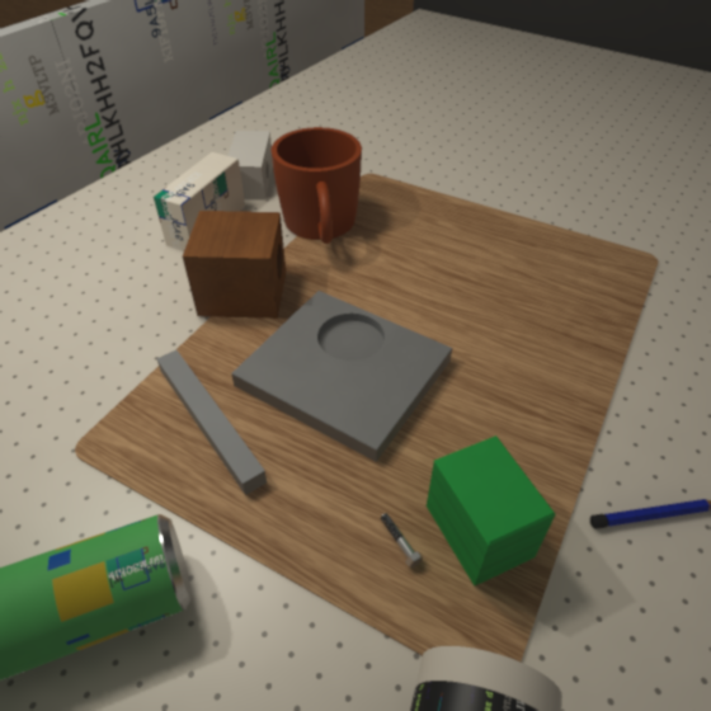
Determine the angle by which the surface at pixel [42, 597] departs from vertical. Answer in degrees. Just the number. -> 72
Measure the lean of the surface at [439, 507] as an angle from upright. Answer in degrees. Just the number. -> 0
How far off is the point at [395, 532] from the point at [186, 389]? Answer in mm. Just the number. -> 180
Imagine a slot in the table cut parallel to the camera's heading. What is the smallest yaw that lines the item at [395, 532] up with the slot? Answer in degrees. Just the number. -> 32
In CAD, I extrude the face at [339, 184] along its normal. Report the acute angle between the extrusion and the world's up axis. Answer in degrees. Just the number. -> 88
